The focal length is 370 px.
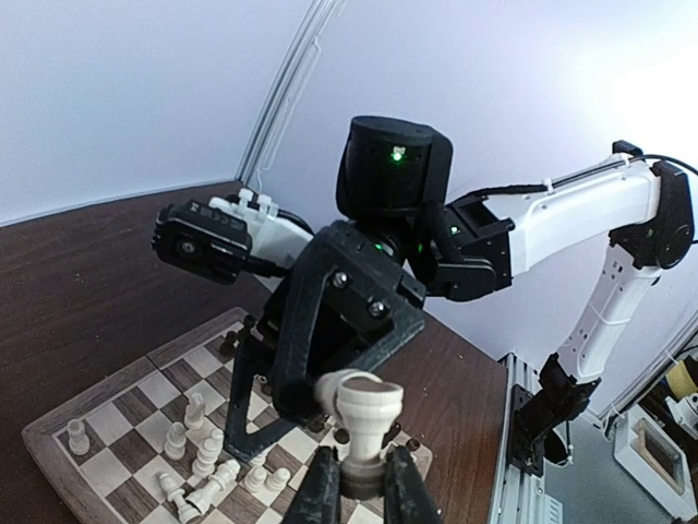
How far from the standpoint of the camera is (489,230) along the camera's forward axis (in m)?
0.27

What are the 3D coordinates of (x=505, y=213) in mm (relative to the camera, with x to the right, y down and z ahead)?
(117, -47, 275)

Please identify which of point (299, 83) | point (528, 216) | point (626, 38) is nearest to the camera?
point (528, 216)

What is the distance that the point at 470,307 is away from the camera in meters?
0.74

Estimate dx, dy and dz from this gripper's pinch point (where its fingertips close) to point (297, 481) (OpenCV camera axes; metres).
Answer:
(-0.054, 0.126, 0.185)

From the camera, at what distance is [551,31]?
1.694 feet

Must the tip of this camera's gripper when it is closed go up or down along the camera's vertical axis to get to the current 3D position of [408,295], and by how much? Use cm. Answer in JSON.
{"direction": "up", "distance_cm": 4.2}

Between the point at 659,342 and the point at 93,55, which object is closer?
the point at 93,55

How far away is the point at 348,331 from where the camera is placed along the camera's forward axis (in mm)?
184

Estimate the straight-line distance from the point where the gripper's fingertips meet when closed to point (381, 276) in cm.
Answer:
9.4

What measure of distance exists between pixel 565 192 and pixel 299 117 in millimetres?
654

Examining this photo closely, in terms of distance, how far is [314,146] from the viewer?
2.551 ft

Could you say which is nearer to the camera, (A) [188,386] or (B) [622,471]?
(A) [188,386]

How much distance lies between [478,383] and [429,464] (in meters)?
0.26

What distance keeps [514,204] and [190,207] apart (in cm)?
24.0

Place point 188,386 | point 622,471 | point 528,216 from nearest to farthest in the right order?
point 528,216
point 188,386
point 622,471

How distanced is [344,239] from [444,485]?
1.136 feet

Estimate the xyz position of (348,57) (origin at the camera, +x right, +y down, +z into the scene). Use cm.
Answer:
(-2.3, -45.5, 68.8)

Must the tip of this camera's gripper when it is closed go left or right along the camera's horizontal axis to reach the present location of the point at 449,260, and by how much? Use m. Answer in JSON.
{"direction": "right", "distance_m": 0.063}

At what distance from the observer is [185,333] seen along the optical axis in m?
0.35

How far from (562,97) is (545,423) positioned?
1.832 feet

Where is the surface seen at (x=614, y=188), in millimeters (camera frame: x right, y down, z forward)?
(224, -74, 264)

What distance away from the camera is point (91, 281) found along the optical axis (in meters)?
0.36

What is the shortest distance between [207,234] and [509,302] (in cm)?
66.1

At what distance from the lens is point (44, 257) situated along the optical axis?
34.1 centimetres

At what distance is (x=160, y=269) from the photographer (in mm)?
442

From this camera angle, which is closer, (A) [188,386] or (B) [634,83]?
(A) [188,386]
